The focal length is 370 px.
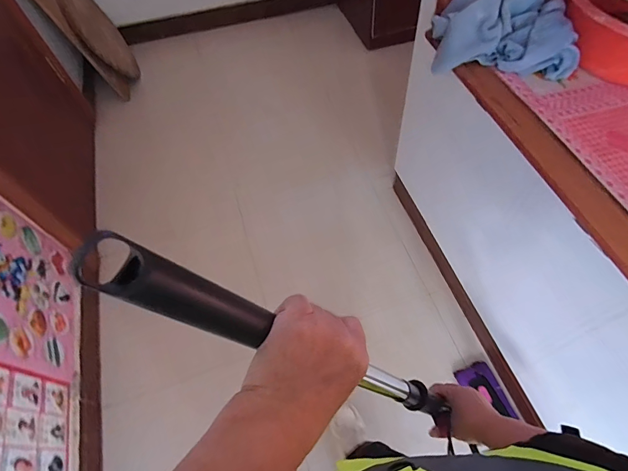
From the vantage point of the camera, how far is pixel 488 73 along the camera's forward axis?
91.4 cm

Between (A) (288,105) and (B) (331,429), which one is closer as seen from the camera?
(B) (331,429)

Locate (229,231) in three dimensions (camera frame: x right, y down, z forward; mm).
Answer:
(-527, -24, 2419)

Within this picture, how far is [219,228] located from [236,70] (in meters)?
1.107

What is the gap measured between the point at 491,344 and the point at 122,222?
1912mm

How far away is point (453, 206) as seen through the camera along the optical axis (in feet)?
3.734

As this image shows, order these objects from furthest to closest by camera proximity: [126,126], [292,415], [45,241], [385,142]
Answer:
[126,126]
[385,142]
[45,241]
[292,415]

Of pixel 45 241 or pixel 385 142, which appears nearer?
pixel 45 241

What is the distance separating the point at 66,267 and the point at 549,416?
165.2 cm

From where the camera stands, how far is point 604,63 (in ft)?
3.087

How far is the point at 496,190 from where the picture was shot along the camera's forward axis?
3.003 ft

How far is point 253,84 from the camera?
2581mm

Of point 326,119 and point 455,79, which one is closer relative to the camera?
point 455,79

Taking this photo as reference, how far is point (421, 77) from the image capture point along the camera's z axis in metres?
1.117

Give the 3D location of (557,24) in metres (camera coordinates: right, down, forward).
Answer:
(0.599, -0.516, 0.874)

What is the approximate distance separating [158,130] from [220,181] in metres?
0.472

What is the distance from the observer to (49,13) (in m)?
1.845

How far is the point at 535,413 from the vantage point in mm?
1101

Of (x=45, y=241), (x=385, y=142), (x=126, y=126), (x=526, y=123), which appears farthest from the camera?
(x=126, y=126)

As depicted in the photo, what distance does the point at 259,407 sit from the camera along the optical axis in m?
0.228

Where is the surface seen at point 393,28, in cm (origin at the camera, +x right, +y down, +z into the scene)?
(50.1, -128.5, 230.1)

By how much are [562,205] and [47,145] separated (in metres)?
2.052

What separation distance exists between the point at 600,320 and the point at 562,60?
0.641m
